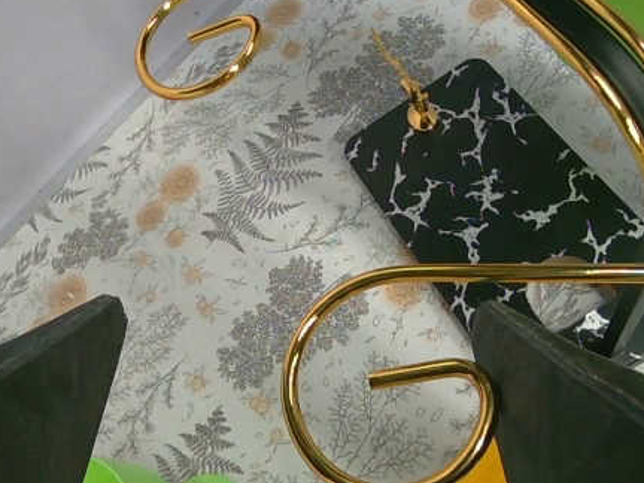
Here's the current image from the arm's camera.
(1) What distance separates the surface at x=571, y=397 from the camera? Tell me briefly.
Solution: Somewhere near 97 millimetres.
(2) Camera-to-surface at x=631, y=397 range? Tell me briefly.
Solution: 86 millimetres from the camera.
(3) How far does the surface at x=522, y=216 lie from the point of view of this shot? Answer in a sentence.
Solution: It's roughly 428 millimetres from the lens.
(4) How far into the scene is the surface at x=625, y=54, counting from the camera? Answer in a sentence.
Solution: The camera is 170 millimetres from the surface at x=625, y=54.
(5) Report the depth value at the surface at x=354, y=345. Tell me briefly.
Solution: 443 millimetres.
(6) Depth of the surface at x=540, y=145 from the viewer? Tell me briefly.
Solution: Approximately 448 millimetres.
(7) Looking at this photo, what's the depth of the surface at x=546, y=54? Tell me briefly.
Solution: Somewhere near 501 millimetres.
